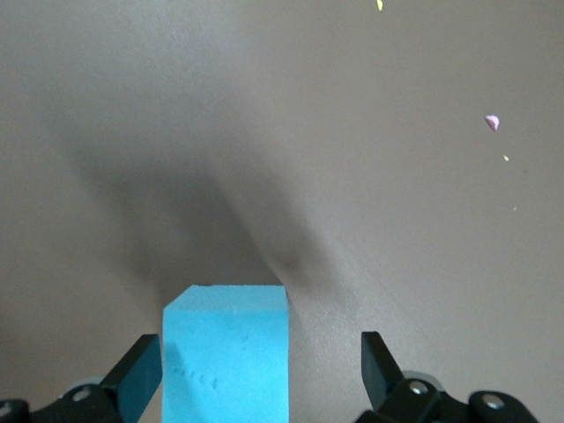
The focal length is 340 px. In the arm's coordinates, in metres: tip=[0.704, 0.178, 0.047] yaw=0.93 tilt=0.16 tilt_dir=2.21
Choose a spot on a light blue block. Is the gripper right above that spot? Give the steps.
Light blue block: pixel (226, 332)
Spot straight below the gripper: (261, 337)
Gap right in the picture ≈ -0.015 m
Gap up in the picture ≈ 0.006 m
Picture right, in the arm's axes = (cos(yaw), sin(yaw)) = (cos(0.93), sin(0.93)) = (0.598, 0.802)
Picture up, in the arm's axes = (-sin(yaw), cos(yaw)) = (-0.802, 0.598)
Move = gap right * picture right + gap up * picture up = -0.015 * (0.598, 0.802) + 0.006 * (-0.802, 0.598) = (-0.014, -0.008) m
New position = tip + move = (0.704, 0.178) + (-0.014, -0.008) = (0.690, 0.170) m
Distance to move = sqrt((-0.014)^2 + (-0.008)^2) = 0.016 m
Lined up (within 0.02 m)? 0.016 < 0.02, so yes
